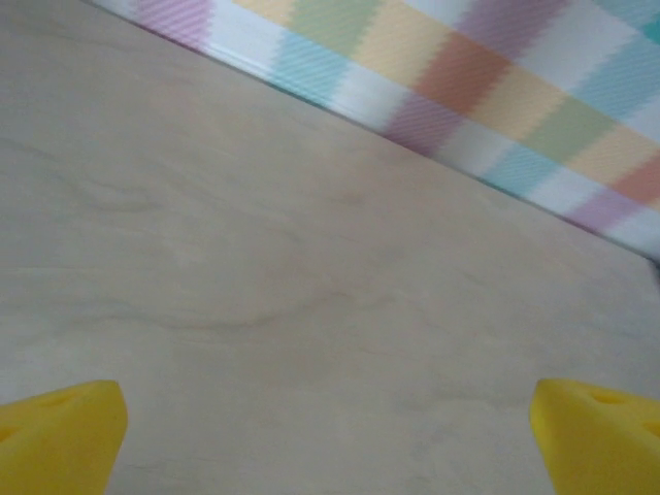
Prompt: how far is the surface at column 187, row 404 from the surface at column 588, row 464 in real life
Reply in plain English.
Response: Measured in 3D, the distance from the surface at column 588, row 464 to the surface at column 187, row 404 is 30.0 centimetres.

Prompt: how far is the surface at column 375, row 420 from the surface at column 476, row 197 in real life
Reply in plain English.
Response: Measured in 3D, the distance from the surface at column 476, row 197 to the surface at column 375, row 420 is 37.4 centimetres.

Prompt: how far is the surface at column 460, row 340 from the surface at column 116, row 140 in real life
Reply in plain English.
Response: Measured in 3D, the distance from the surface at column 116, row 140 to the surface at column 460, row 340 is 42.4 centimetres.

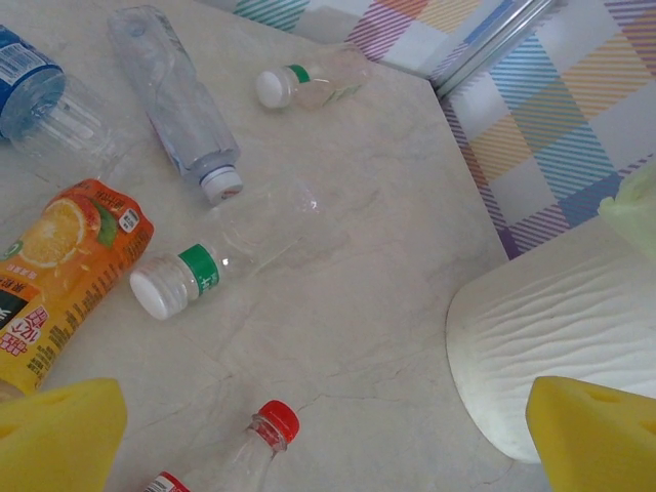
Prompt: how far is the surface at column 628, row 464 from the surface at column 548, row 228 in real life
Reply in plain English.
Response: Measured in 3D, the distance from the surface at column 548, row 228 to the surface at column 628, row 464 is 65.7 centimetres.

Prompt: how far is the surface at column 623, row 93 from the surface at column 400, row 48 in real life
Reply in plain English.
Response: Measured in 3D, the distance from the surface at column 400, row 48 to the surface at column 623, row 93 is 32.7 centimetres.

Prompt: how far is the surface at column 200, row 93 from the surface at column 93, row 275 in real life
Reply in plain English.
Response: Measured in 3D, the distance from the surface at column 93, row 275 to the surface at column 200, row 93 is 18.7 centimetres.

